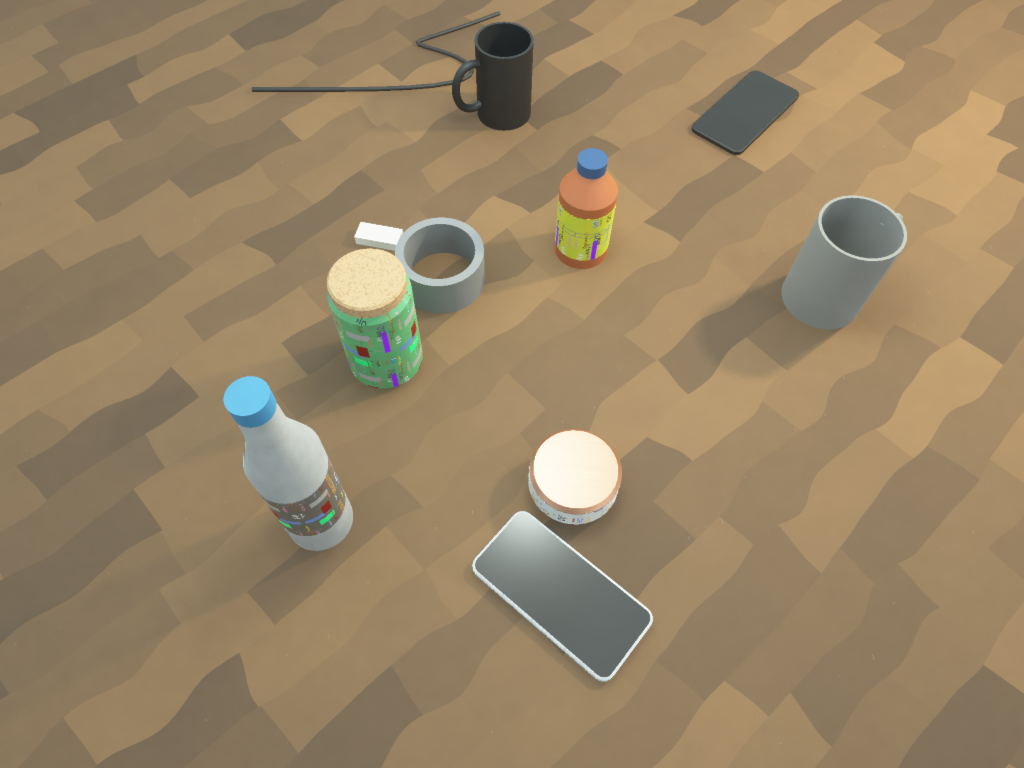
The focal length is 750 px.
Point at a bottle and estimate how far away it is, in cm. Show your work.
Location: (289, 468)
Edge pixels: (252, 484), (319, 440)
Apparent size = sqrt((319 - 252)^2 + (484 - 440)^2) = 80 px
Real size: about 5.8 cm
Depth = focal length * real size / apparent size = 750 * 5.8 / 80 = 54.4 cm
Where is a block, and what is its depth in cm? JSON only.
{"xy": [377, 236], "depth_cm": 85.3}
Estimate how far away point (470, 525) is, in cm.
69.2
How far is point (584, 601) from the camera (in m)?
0.650
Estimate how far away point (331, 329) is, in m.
0.802
